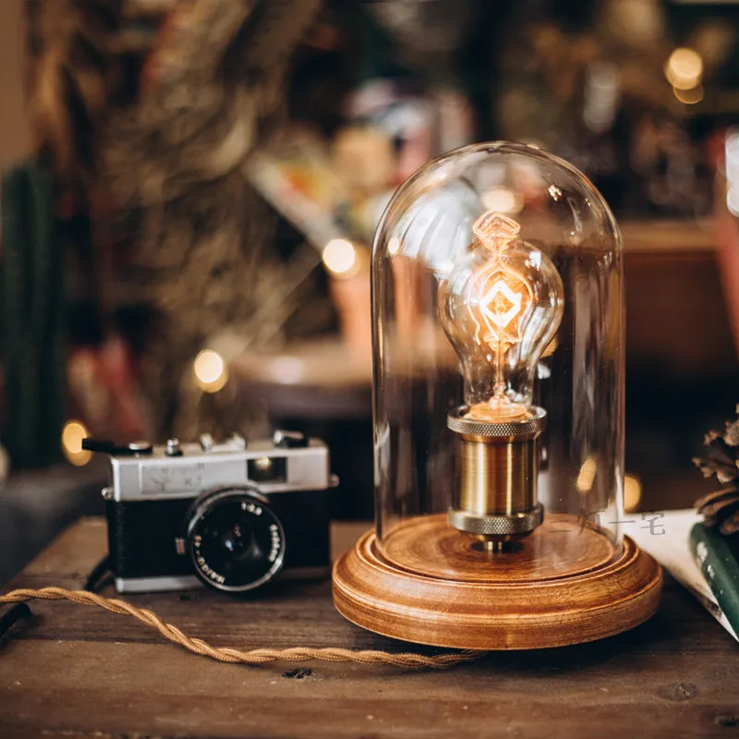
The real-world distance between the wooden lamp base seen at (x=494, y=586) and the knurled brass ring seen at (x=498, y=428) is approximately 78 mm.
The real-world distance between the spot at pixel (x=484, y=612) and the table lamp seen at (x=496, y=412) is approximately 117 mm.
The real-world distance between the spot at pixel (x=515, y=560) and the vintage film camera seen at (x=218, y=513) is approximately 150 mm.
